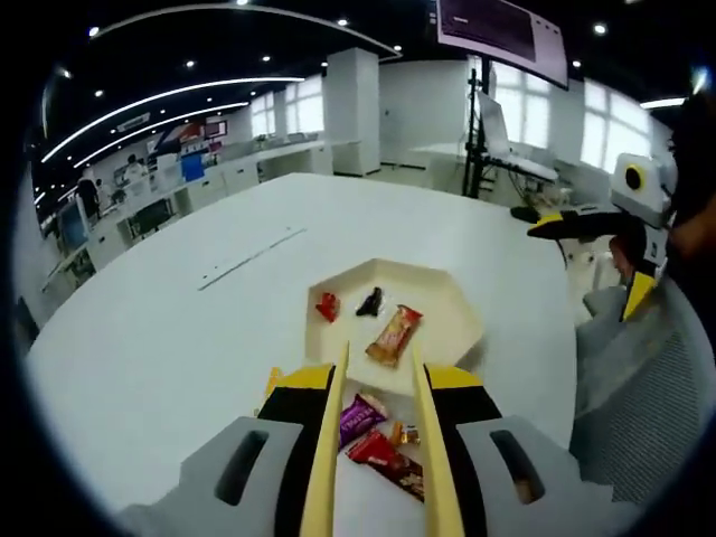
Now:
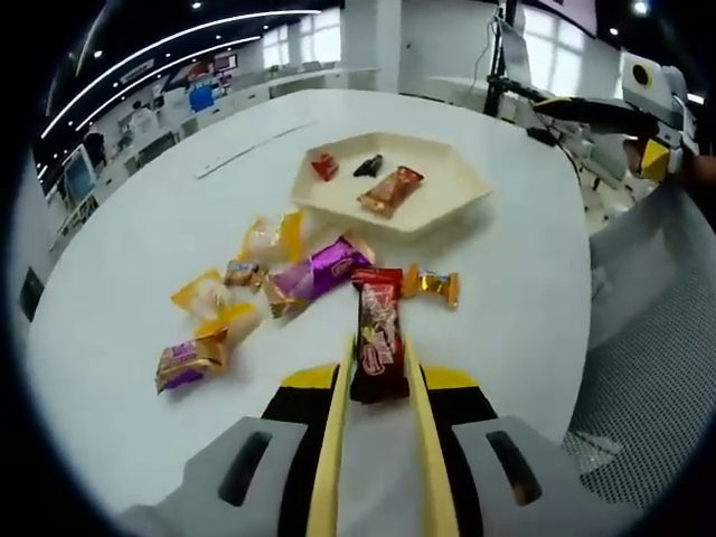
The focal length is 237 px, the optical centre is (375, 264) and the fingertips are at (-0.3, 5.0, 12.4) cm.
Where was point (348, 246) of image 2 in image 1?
[365, 406]
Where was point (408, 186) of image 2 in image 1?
[410, 329]
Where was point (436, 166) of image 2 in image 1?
[434, 296]
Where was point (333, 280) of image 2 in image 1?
[356, 435]
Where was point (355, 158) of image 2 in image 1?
[354, 290]
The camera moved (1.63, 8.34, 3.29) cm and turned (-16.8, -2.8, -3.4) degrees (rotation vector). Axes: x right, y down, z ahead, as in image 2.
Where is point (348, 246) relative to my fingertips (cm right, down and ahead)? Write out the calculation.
Match in image 1: (365, 406)
Lens distortion: too large to triangulate
Depth ~ 18.1 cm
Right of the camera = (x - centre x) * depth / focal length = (348 - 375) * 18.1 / 237 = -2.1 cm
Down from the camera = (y - centre y) * depth / focal length = (246 - 264) * 18.1 / 237 = -1.4 cm
Offset = (right, down, depth) - fingertips = (-2.1, -1.4, 18.1) - (-0.3, 5.0, 12.4) = (-1.8, -6.4, 5.7) cm
If I closed now, would that point be between the fingertips? no
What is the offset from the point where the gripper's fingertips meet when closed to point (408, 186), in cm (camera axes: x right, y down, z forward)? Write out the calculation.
Match in image 1: (410, 329)
Lens distortion: too large to triangulate
Depth ~ 24.2 cm
Right of the camera ~ 3.6 cm
Down from the camera ~ -8.4 cm
Offset = (right, down, depth) - fingertips = (3.6, -8.4, 24.2) - (-0.3, 5.0, 12.4) = (3.9, -13.4, 11.8) cm
If I closed now, would that point be between the fingertips? no
